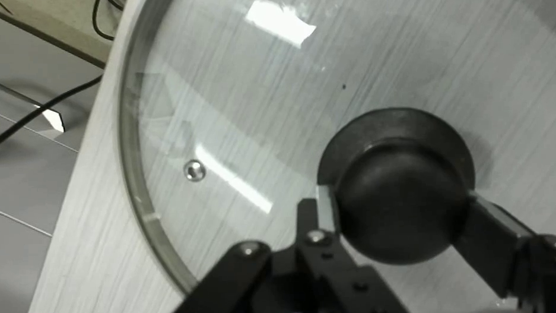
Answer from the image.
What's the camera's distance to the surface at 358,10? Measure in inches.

approx. 7.4 in

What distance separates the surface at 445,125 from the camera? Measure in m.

approx. 0.176 m

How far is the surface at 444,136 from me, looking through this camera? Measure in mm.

approx. 171 mm

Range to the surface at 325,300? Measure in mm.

approx. 101 mm

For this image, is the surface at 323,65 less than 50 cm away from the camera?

yes

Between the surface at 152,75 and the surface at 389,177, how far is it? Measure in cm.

approx. 13.0 cm

